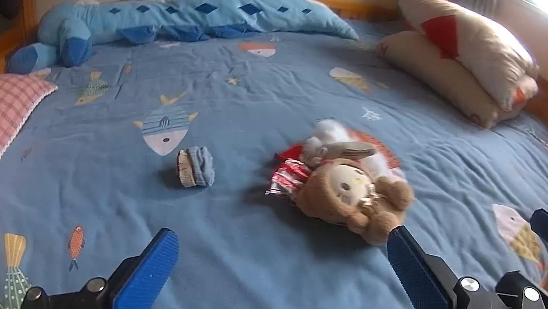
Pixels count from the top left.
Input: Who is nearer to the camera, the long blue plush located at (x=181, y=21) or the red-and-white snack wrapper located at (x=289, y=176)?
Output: red-and-white snack wrapper
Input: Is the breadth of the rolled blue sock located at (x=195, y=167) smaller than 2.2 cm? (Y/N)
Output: N
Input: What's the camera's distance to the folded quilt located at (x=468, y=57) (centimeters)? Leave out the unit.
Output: 58.7
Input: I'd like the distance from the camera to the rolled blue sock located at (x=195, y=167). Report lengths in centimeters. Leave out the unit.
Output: 31.0
